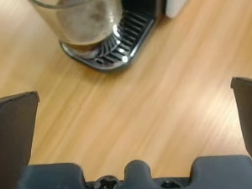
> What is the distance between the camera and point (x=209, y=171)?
The distance from the camera to point (x=209, y=171) is 5.4 centimeters.
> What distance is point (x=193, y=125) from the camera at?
Point (x=193, y=125) sits 24.0 centimeters from the camera.
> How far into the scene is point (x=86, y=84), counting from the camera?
The z-distance from the camera to point (x=86, y=84) is 26.6 centimeters.
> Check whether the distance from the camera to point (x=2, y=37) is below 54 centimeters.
Yes.
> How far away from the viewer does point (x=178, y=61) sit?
Point (x=178, y=61) appears at a camera distance of 26.3 centimeters.
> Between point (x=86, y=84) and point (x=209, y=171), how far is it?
The 3D distance between point (x=209, y=171) and point (x=86, y=84) comes to 22.2 centimeters.
